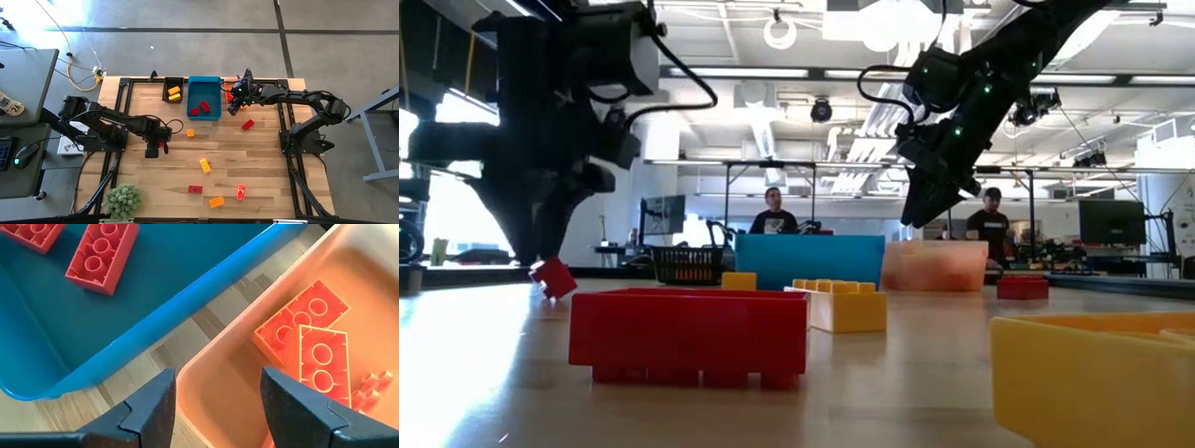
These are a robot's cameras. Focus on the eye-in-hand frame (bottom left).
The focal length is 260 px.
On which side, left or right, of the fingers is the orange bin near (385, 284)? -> right
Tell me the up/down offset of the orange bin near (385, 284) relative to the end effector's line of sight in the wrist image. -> 2.0 centimetres up
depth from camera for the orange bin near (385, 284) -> 20.8 centimetres
